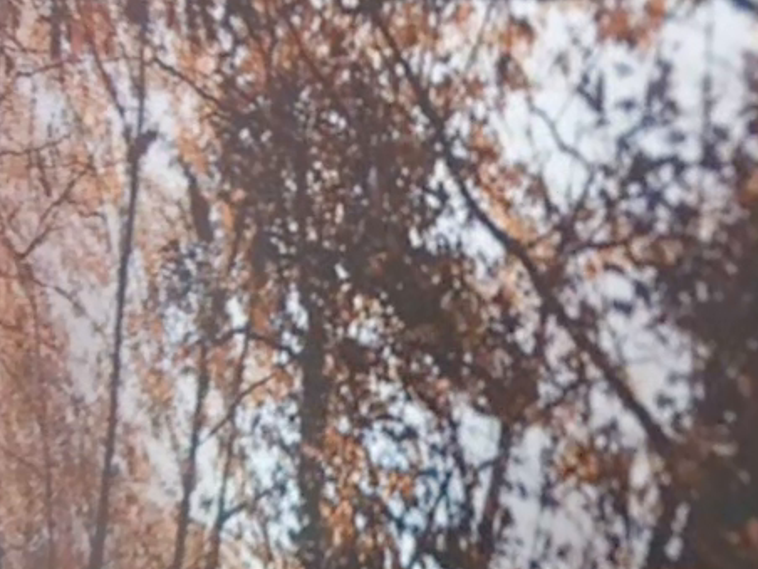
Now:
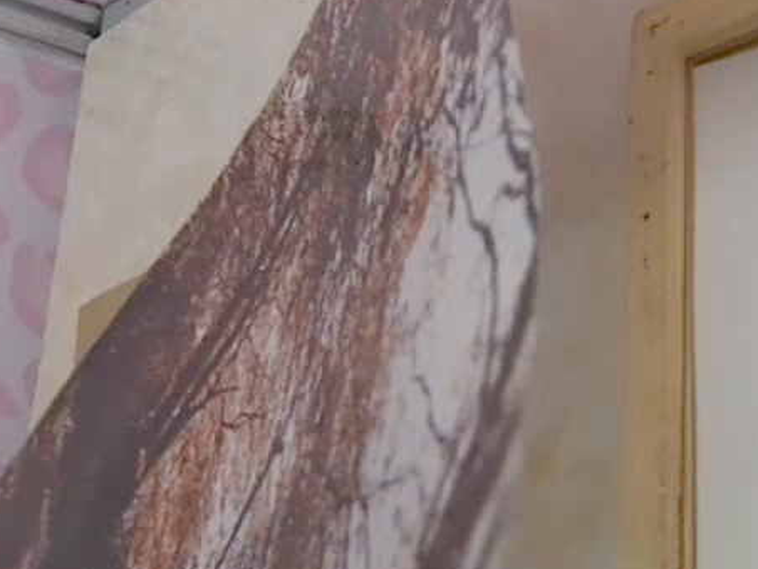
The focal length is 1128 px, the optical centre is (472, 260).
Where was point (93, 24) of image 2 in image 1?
out of view
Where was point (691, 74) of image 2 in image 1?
out of view
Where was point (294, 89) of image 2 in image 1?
out of view
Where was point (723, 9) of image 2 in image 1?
out of view
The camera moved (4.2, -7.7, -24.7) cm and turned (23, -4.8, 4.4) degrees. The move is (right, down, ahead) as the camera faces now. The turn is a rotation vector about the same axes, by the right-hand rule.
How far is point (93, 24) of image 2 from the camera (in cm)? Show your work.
Same point in image 1: out of view, so can't triangulate
Depth ≈ 79.9 cm
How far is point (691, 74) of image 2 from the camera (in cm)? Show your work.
Same point in image 1: out of view, so can't triangulate
Depth ≈ 29.6 cm
